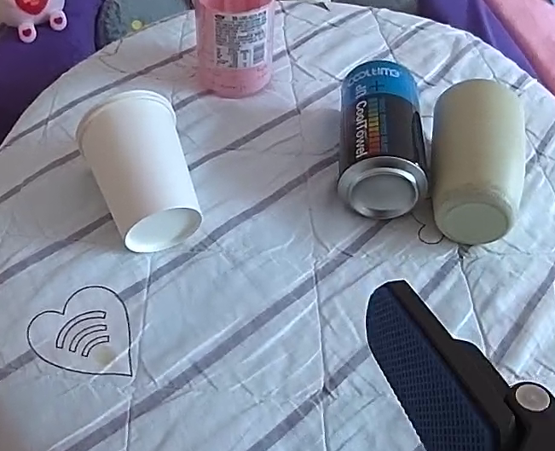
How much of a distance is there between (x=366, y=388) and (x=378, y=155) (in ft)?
0.486

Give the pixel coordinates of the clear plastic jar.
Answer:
(234,14)

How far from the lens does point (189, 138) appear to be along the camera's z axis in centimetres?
41.9

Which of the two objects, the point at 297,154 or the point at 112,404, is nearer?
the point at 112,404

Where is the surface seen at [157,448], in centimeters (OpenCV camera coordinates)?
(-5.9, 12.5, 26.8)

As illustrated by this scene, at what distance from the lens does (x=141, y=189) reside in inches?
12.49

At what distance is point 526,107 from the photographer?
48.2 centimetres

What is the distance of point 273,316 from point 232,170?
0.127m

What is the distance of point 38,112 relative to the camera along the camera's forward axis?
427 mm

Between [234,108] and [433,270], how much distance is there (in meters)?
0.217

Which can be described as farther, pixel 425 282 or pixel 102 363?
pixel 425 282

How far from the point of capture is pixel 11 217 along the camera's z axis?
1.146 feet

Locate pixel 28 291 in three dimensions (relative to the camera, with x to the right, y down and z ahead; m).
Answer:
(-0.159, 0.047, 0.315)

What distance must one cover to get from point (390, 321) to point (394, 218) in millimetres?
283

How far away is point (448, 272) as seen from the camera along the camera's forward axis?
0.361 metres

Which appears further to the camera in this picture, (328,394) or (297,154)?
(297,154)

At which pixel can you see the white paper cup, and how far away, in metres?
[141, 171], 0.322 metres

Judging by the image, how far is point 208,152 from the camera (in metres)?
0.411

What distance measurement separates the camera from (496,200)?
1.089 feet
